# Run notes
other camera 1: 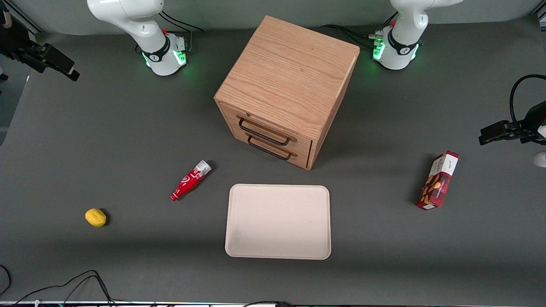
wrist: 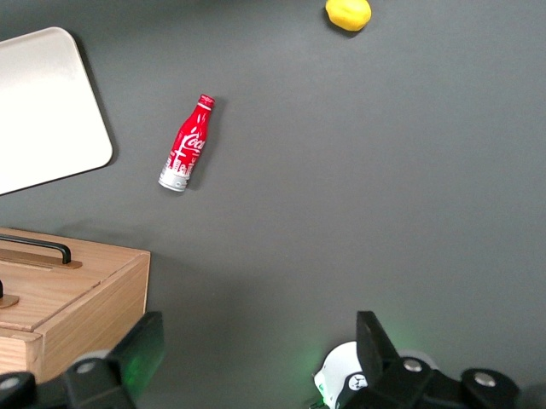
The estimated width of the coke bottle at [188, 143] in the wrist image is 5.2 cm.
